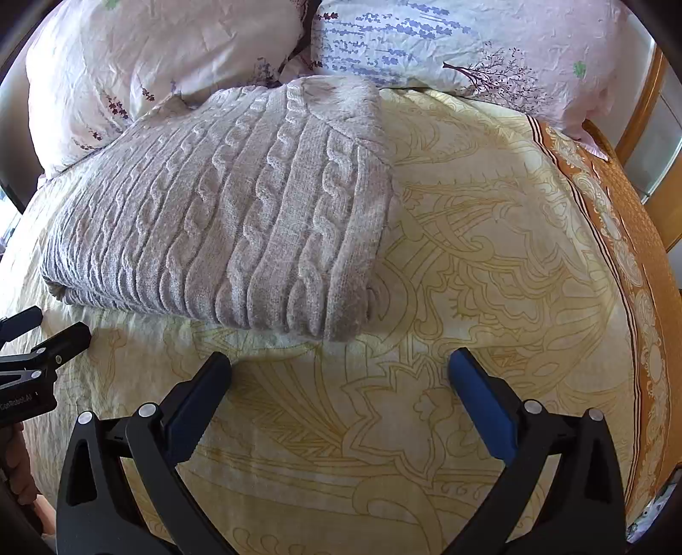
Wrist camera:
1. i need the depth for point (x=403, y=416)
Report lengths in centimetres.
As far as I can tell, point (x=403, y=416) is 9.4cm from the camera.
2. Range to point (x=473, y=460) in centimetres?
Looking through the camera, point (x=473, y=460) is about 8.2cm away.
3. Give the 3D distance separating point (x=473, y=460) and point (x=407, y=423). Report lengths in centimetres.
A string stretched from point (x=473, y=460) to point (x=407, y=423) would measure 3.7cm.
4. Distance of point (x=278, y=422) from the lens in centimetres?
Looking through the camera, point (x=278, y=422) is about 9.3cm away.
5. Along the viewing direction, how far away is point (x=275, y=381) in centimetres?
The estimated depth of point (x=275, y=381) from the camera is 10.2cm.
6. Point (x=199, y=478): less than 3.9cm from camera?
nope
